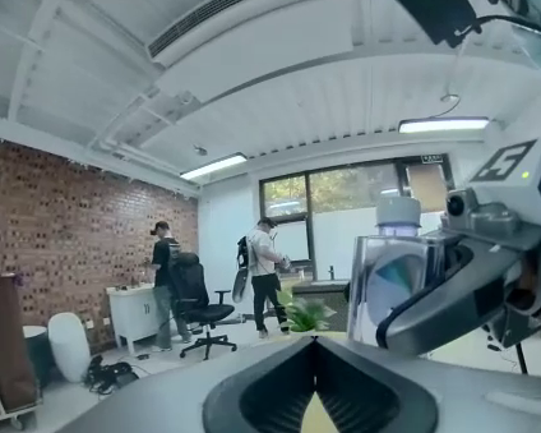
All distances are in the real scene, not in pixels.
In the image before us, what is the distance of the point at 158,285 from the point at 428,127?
393.4 cm

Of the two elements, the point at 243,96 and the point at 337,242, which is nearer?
the point at 243,96

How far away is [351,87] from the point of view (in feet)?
6.484

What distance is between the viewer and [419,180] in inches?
105.09

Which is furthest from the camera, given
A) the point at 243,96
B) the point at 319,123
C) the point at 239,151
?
the point at 239,151

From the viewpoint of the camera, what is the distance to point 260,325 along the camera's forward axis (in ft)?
8.046

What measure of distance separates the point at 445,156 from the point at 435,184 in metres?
0.606

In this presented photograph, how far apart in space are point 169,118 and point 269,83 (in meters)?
1.351

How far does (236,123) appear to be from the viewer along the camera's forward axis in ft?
8.934

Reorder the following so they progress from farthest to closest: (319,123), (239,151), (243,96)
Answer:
(239,151)
(319,123)
(243,96)

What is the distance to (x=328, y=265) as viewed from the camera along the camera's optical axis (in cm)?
313.5

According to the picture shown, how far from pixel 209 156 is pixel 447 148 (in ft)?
13.719

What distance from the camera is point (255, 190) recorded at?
148.17 inches

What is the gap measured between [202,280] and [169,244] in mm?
623

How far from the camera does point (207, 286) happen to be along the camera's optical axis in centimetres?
382.9

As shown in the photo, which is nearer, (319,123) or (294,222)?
(319,123)

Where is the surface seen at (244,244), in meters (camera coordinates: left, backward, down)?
(0.351, -2.584, 0.366)

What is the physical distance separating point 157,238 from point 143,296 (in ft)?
3.697

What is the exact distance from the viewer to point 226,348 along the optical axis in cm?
209.4

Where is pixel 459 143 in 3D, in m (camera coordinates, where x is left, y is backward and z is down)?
(-3.054, -2.230, -1.409)

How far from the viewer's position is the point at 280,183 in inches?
150.61

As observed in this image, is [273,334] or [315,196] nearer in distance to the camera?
[273,334]

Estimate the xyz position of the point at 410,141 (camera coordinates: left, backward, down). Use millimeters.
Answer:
(-2132, -2512, -1305)
